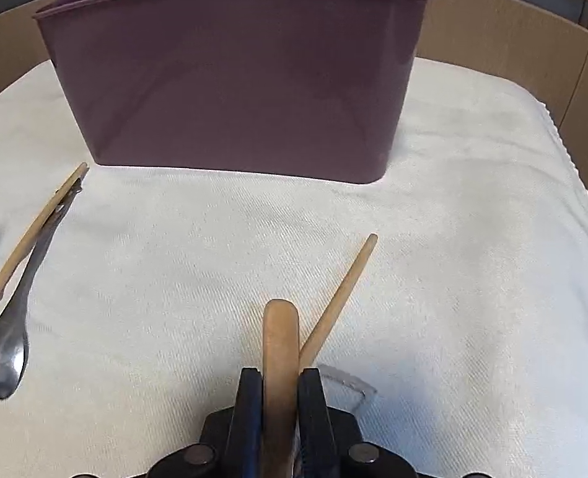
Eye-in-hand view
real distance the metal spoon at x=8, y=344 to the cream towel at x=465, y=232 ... 21.7 centimetres
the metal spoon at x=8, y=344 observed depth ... 12.9 centimetres
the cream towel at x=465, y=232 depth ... 17.0 centimetres
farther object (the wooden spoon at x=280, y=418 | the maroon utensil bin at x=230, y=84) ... The maroon utensil bin
